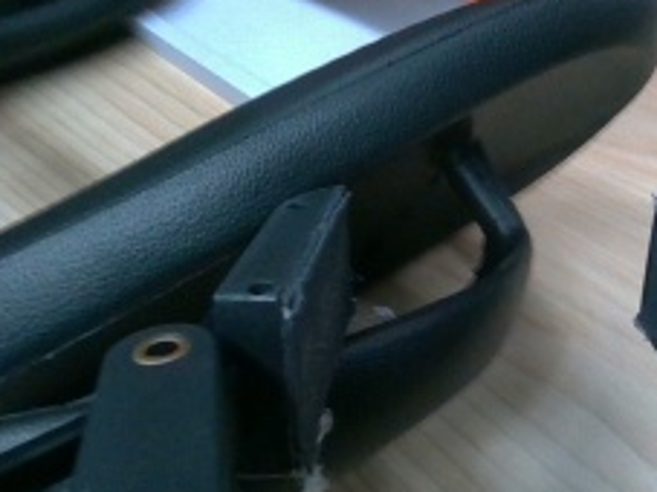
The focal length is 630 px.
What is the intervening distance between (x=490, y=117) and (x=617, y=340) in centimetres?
8.5

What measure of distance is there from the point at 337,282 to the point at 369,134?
28 millimetres

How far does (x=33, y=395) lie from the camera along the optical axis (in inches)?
3.88

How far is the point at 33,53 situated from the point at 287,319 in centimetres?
25.8

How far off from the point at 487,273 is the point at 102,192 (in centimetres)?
7.4

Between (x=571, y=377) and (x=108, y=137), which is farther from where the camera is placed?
(x=108, y=137)

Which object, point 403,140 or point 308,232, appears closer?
point 308,232

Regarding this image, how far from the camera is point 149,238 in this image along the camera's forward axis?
0.318 ft

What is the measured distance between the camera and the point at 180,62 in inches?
11.16

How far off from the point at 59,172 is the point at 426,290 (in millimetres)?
148

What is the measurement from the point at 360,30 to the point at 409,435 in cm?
17.6

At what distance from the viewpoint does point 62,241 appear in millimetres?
97

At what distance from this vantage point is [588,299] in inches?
7.42

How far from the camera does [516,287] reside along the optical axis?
0.131m

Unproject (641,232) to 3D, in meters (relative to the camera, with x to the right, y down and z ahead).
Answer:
(0.106, -0.004, 0.200)

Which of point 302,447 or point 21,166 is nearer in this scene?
point 302,447

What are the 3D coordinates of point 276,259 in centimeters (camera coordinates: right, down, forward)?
(-0.6, 0.2, 8.0)

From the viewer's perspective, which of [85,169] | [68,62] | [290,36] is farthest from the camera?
[68,62]

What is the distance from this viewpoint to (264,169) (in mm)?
99

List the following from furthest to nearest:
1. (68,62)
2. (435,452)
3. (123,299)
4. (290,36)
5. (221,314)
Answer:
(68,62), (290,36), (435,452), (123,299), (221,314)

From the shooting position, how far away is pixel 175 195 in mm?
98

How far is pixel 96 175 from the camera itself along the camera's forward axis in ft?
0.826

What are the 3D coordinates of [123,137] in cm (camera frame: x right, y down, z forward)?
(-8.0, -4.3, 26.3)
